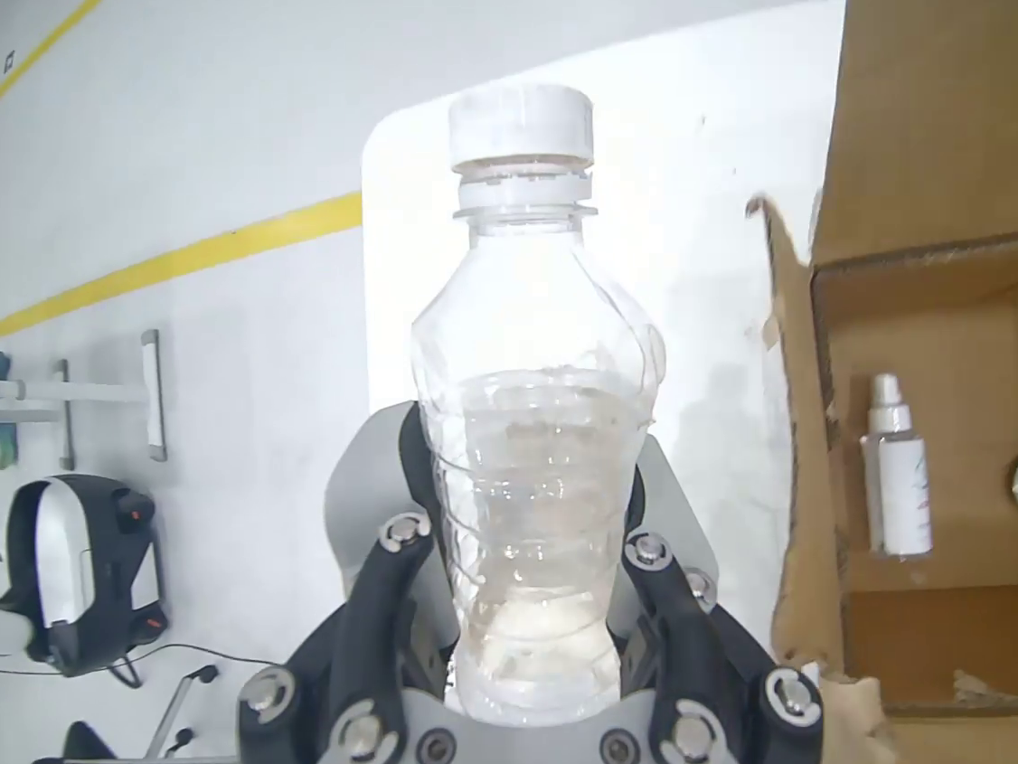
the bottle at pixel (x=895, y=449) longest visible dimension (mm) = 138
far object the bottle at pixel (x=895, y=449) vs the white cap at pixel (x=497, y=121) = bottle
